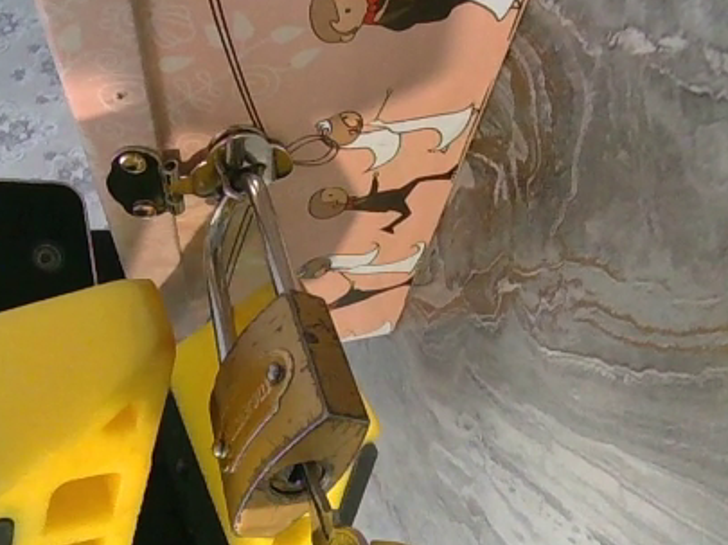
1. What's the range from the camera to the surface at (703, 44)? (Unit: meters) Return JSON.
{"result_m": 0.095}
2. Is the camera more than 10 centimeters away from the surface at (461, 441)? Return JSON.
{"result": true}
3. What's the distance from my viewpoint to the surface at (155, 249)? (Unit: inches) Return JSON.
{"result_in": 5.8}
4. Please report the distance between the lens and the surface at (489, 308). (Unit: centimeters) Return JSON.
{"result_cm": 17.3}
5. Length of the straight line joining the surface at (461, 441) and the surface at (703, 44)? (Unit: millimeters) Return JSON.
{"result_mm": 137}
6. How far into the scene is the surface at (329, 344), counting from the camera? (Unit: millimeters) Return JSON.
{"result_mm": 99}
